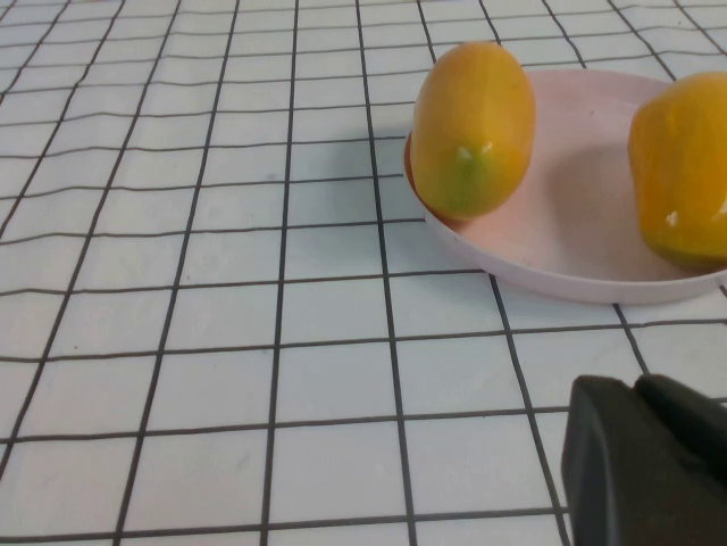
Is the point at (84, 339) nearer the camera than the point at (309, 31), or is it the reverse?
A) the point at (309, 31)
B) the point at (84, 339)
B
Work out how much farther the point at (214, 71) lies from the camera than the point at (436, 457) does.
A) 137 millimeters
B) 237 millimeters
C) 409 millimeters
D) 706 millimeters
B
what is the distance from camera to the point at (456, 72) minus the distance to the point at (255, 503)
A) 48 millimeters
B) 151 millimeters
C) 70 millimeters
D) 103 millimeters
C
In this picture, how far from the camera is the point at (626, 229)?
A) 652 millimeters
B) 322 millimeters
C) 159 millimeters
D) 78 millimeters
B
Give an estimate of the distance between the point at (309, 31) and the point at (214, 71).
A) 14 millimeters
B) 84 millimeters
C) 46 millimeters
D) 26 millimeters
B
